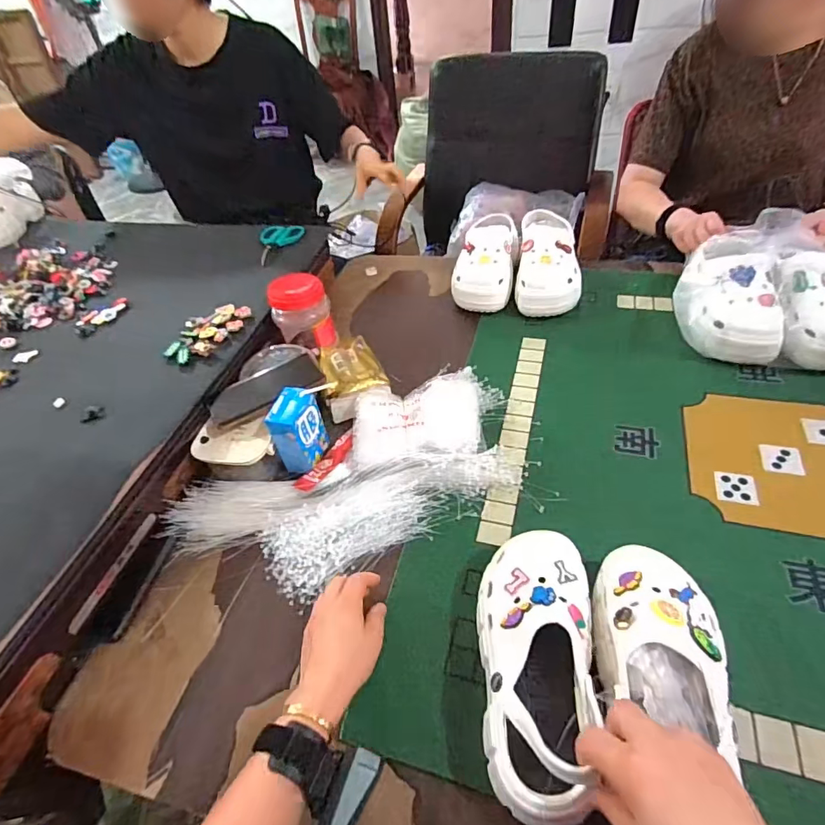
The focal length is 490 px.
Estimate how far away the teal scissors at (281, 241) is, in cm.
95.4
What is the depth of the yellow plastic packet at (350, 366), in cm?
76.9
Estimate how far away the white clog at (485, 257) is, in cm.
93.8
